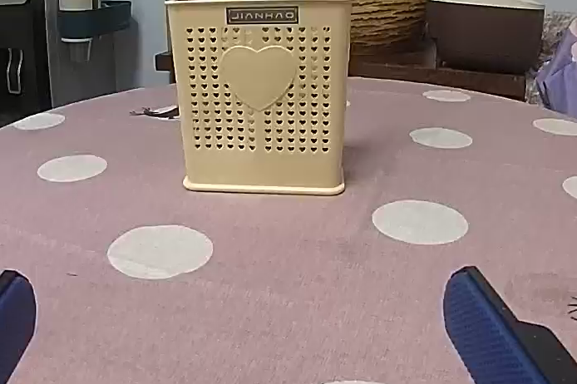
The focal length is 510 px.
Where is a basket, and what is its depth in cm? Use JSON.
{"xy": [263, 69], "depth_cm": 37.9}
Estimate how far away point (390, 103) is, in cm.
66.6
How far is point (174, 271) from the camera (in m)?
0.306
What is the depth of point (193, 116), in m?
0.403
